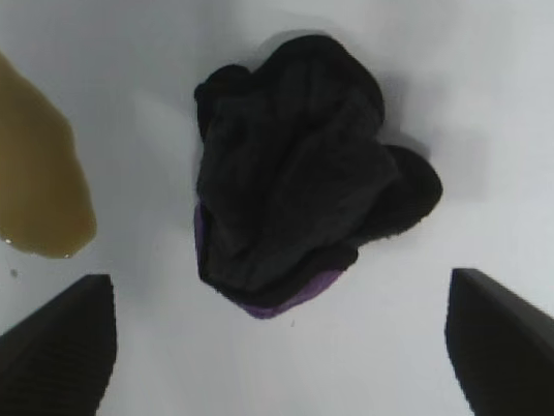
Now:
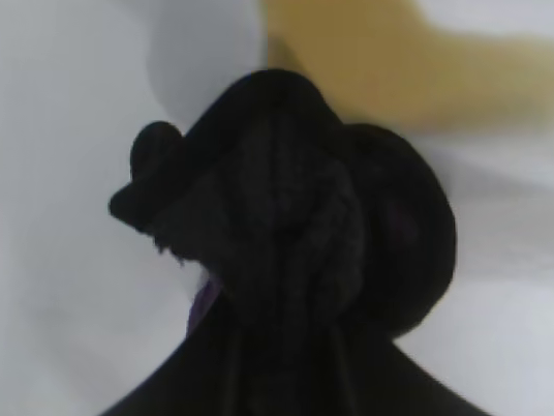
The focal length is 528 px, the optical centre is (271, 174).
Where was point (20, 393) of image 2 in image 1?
out of view
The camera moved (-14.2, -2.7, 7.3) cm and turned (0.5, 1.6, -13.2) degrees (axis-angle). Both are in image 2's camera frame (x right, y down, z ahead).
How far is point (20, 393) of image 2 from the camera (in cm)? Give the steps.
Match in image 1: out of view, so can't triangulate
Estimated depth ~ 19.0 cm
